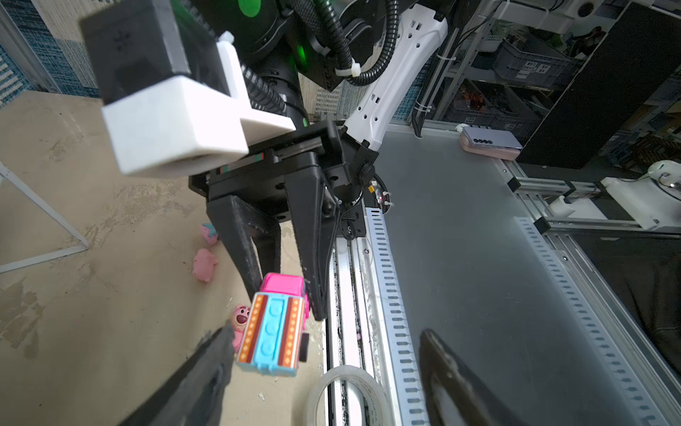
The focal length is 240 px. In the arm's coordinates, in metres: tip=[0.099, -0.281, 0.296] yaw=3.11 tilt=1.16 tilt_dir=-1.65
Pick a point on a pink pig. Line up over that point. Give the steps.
Pink pig: pixel (204, 259)
Going straight down, the gripper lands at: (301, 396)
Offset right in the image: about -0.161 m
Offset up in the image: about 0.160 m
Image right, in the arm's axes = (cos(yaw), sin(yaw)) = (cos(3.11), sin(3.11)) = (-1.000, 0.032)
Image up, in the arm's axes = (-sin(yaw), cos(yaw)) = (-0.032, -1.000)
Move = offset right * image right + offset up * image up = -0.161 * (-1.000, 0.032) + 0.160 * (-0.032, -1.000) = (0.156, -0.165) m
Goal = tip + move = (0.099, -0.281) + (0.156, -0.165) = (0.255, -0.446) m
Length of the move = sqrt(0.156^2 + (-0.165)^2) = 0.227 m
Lined up already (within 0.02 m)? 0.227 >= 0.02, so no
